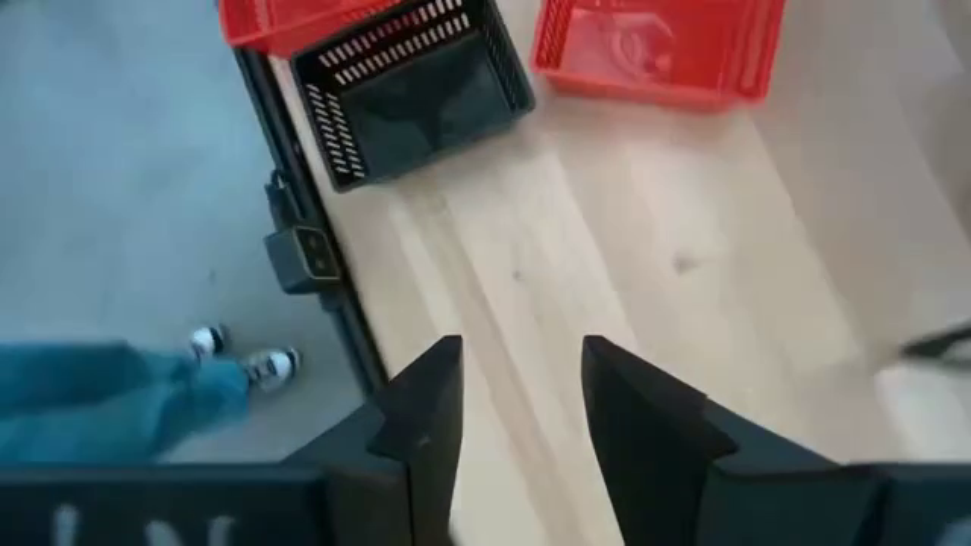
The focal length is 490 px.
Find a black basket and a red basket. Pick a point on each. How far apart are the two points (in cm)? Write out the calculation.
Black basket: at (413, 84), depth ≈ 40.1 cm
Red basket: at (669, 52), depth ≈ 36.9 cm
Gap across the image ≈ 19.9 cm
Depth gap = 40.1 - 36.9 = 3.2 cm
Distance = √(gap across the image² + depth gap²) = √(19.9² + 3.2²) = 20.2 cm
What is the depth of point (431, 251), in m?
0.394
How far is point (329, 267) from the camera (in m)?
0.374
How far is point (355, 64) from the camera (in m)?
0.384
